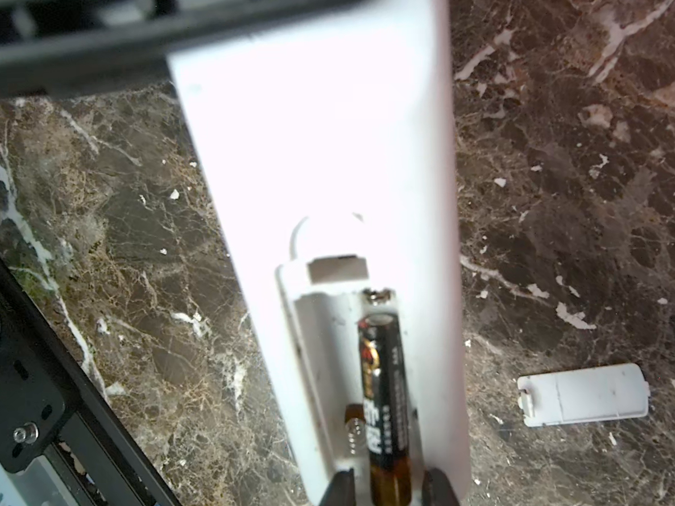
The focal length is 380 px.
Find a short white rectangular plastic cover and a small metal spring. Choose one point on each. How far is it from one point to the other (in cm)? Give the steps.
Short white rectangular plastic cover: at (584, 394), depth: about 20.0 cm
Small metal spring: at (353, 427), depth: about 9.8 cm
Difference in the image plane: about 11.4 cm
Depth difference = 20.0 - 9.8 = 10.2 cm
Straight-line distance = sqrt(difference in the image plane^2 + depth difference^2) = sqrt(11.4^2 + 10.2^2) = 15.3 cm
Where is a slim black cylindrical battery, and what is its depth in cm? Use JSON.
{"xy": [384, 392], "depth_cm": 8.6}
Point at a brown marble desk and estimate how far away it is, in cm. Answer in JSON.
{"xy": [671, 156], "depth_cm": 19.8}
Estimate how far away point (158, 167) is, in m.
0.263
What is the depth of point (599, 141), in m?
0.205
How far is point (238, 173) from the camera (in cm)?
6.9
